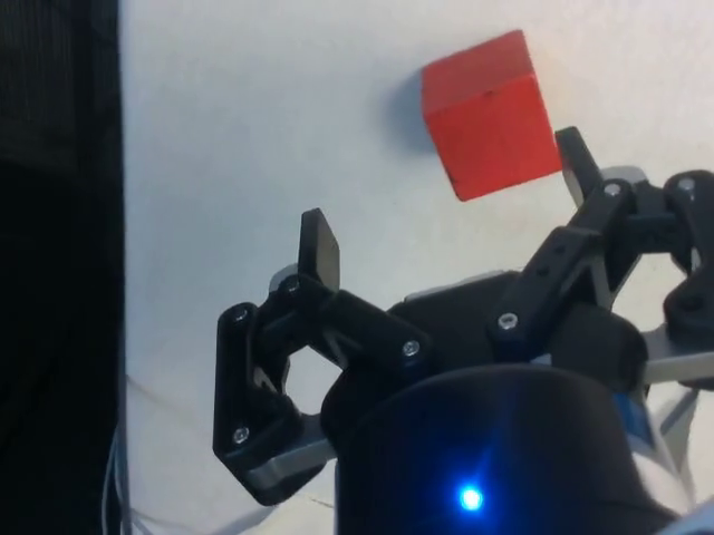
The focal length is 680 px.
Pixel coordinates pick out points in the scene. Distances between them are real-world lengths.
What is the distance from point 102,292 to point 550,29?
0.988 m

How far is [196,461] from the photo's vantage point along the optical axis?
1.792 feet

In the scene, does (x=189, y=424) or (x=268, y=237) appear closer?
(x=268, y=237)

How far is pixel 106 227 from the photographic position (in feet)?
3.753

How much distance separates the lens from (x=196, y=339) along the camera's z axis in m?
0.457

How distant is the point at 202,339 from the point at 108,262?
80.0cm

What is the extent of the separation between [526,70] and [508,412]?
0.662ft

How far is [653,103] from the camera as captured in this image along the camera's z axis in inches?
13.04

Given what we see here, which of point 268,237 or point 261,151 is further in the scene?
point 268,237

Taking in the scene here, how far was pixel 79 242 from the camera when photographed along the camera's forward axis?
1.158 meters

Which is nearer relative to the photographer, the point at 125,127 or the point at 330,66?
the point at 330,66

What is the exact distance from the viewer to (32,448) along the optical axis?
2.905 ft

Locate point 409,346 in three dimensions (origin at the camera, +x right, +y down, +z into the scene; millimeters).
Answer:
(11, 14, 141)

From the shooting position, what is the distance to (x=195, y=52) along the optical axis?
33.1cm

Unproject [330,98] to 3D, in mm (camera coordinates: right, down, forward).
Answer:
(-14, -91, 341)

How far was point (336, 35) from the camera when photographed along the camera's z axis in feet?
1.052

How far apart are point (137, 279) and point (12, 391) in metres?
0.606
